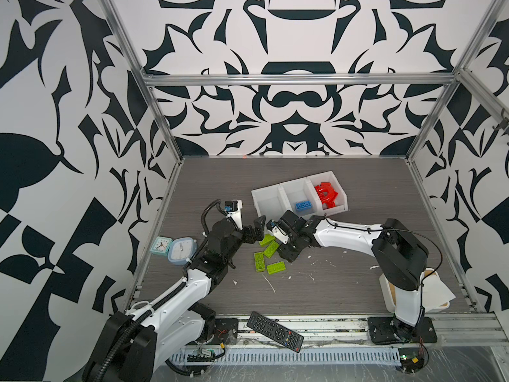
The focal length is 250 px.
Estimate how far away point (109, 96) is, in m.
0.788
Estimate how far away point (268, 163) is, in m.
1.258
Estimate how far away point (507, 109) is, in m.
0.742
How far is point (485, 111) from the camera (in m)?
0.794
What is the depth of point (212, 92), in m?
1.015
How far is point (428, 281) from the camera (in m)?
0.780
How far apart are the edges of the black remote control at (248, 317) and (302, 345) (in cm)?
18.0
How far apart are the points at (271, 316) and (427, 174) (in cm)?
94.2
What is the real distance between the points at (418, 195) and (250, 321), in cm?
89.2
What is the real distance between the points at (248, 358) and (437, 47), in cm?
120.6
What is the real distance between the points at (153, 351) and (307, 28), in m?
0.960
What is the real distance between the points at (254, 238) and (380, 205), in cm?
56.5
